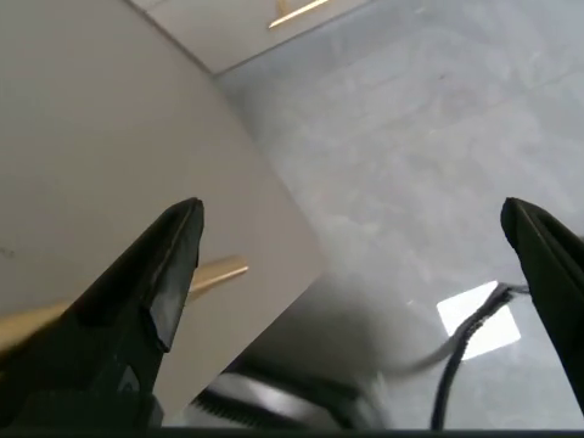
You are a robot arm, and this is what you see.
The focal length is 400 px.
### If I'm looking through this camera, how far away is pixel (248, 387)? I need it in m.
0.543

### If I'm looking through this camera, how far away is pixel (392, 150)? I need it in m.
0.741

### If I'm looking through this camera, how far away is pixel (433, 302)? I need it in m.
0.723

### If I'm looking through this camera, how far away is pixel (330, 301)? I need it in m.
0.768

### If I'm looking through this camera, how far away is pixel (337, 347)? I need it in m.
0.768

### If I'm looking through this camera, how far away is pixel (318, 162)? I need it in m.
0.774

